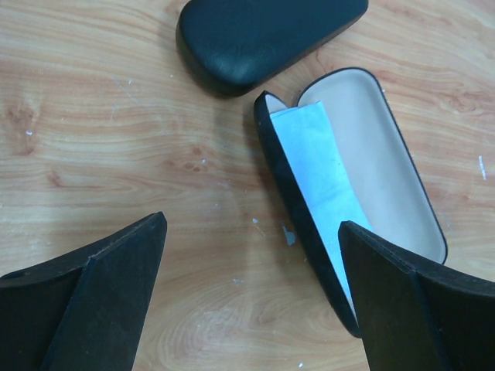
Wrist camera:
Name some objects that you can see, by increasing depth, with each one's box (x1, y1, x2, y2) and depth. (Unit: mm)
closed black glasses case: [176, 0, 368, 96], 173 mm
blue cloth: [271, 102, 371, 311], 203 mm

